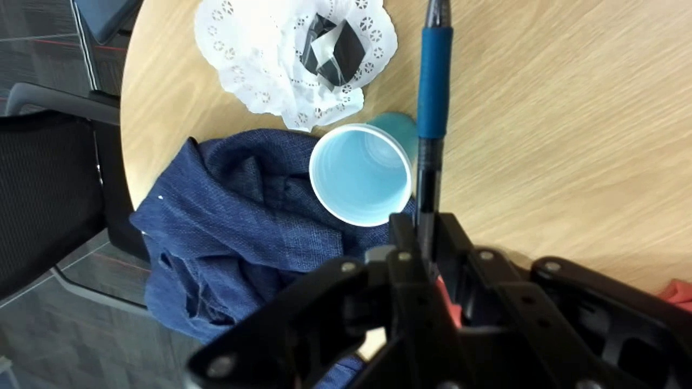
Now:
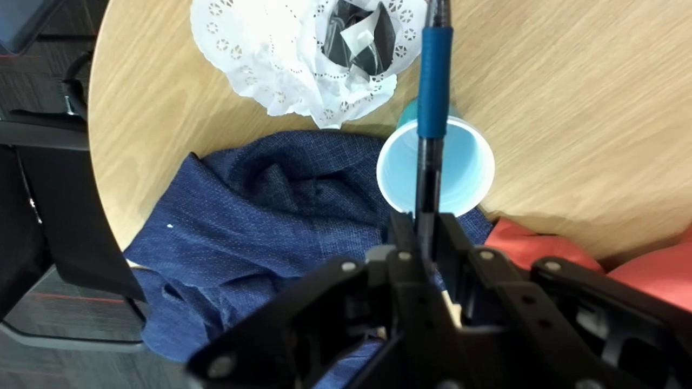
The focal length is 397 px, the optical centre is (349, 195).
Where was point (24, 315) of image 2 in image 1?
[89, 274]
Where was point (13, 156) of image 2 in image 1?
[88, 128]
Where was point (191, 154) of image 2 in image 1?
[189, 138]
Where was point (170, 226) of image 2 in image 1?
[160, 197]
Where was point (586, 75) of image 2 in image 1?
[546, 110]
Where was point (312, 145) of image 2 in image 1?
[287, 145]
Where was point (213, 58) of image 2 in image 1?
[209, 56]
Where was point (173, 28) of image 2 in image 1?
[187, 27]
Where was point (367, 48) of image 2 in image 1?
[331, 60]
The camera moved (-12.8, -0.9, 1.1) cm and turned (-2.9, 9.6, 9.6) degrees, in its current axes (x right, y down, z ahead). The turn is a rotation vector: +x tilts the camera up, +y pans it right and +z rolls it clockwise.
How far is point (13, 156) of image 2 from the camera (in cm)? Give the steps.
In image 1: (88, 128)
Lens distortion: small
Without the rotation = (88, 128) rotated by (2.9, -9.6, -9.6) degrees = (-34, 154)
Shift in x = -34 - 13 = -47 px
Pixels from centre = -34 - 349 = -383 px
Depth = (focal length * move right - pixels from centre * move ahead) / shift = (397 * (-12.8) - (-383) * 1.1) / (-47) = (-5081.6 - (-421.3)) / (-47) = -4660.3 / (-47) = 99.2 cm
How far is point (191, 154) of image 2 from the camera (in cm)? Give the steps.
In image 1: (189, 138)
Lens distortion: small
Without the rotation = (189, 138) rotated by (2.9, -9.6, -9.6) degrees = (94, 147)
Shift in x = 94 - 191 = -97 px
Pixels from centre = 94 - 349 = -255 px
Depth = (focal length * move right - pixels from centre * move ahead) / shift = (397 * (-12.8) - (-255) * 1.1) / (-97) = (-5081.6 - (-280.5)) / (-97) = -4801.1 / (-97) = 49.5 cm
